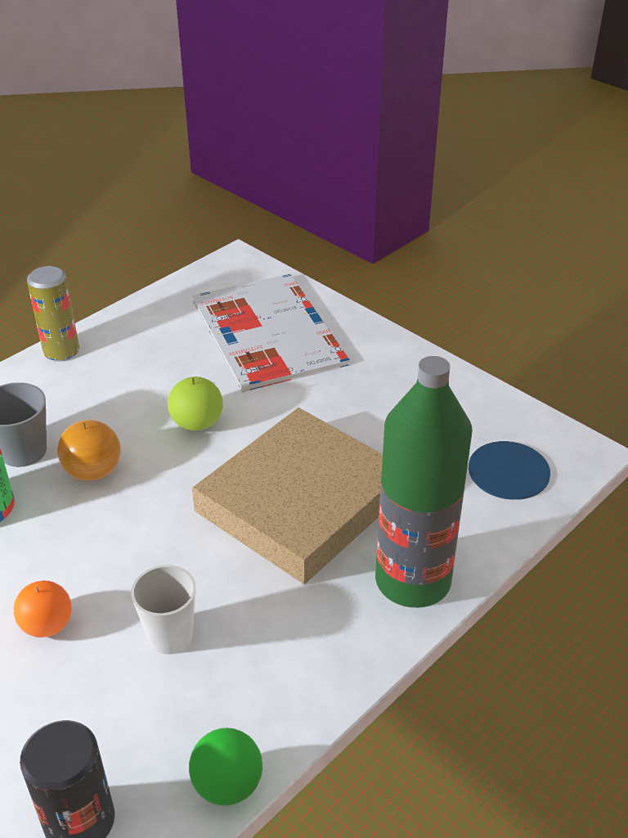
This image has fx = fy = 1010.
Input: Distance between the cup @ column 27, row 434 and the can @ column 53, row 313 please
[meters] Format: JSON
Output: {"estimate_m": 0.22}
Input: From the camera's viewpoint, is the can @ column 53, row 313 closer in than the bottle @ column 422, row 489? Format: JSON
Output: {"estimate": false}
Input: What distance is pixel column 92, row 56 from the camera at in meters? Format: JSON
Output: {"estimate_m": 3.67}
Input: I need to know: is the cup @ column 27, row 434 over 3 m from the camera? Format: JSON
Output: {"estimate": false}
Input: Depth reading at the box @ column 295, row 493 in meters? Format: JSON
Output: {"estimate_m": 1.21}
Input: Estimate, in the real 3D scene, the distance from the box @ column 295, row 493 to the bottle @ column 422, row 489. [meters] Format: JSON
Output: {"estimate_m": 0.24}
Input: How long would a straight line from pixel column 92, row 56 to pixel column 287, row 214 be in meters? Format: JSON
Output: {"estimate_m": 1.19}
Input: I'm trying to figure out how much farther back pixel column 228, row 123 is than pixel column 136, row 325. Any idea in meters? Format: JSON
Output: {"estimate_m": 1.48}
